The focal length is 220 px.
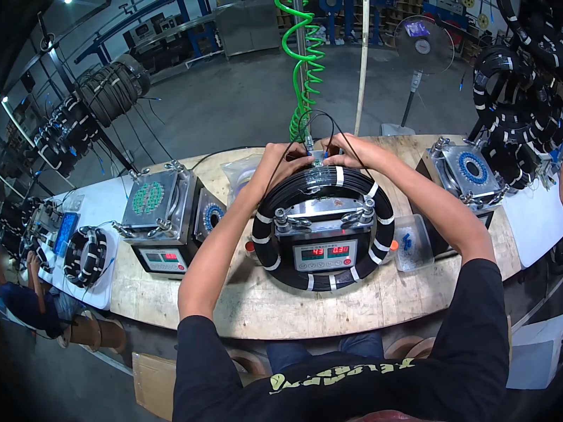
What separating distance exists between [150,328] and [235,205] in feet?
5.07

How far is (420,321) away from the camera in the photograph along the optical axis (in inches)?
37.30

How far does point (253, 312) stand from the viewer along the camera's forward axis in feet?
1.97

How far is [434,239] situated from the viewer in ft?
1.71

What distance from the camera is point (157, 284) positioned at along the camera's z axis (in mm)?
672

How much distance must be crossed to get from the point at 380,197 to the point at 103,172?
1.40 meters

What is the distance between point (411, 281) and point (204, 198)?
692mm

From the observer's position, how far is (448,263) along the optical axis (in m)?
0.56

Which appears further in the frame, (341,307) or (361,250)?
(341,307)

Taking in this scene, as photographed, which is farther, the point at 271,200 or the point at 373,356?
the point at 373,356

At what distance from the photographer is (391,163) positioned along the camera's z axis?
351 mm

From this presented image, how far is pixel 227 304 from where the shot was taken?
0.62 m

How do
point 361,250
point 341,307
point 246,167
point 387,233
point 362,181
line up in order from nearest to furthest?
point 362,181
point 387,233
point 361,250
point 341,307
point 246,167

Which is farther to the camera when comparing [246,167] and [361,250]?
[246,167]

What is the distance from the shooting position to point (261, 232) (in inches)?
17.70

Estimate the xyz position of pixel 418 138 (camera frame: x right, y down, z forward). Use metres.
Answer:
(0.634, -0.324, 0.809)

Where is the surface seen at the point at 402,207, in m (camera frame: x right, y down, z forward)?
(0.426, -0.009, 0.679)

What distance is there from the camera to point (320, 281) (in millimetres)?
507

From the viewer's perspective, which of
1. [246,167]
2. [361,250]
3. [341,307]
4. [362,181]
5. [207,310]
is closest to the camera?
[207,310]

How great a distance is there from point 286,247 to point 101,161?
1.16m

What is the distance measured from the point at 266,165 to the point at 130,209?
16.20 inches

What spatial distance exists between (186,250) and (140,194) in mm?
206

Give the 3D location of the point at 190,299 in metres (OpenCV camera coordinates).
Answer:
(-0.157, 0.154, 0.327)
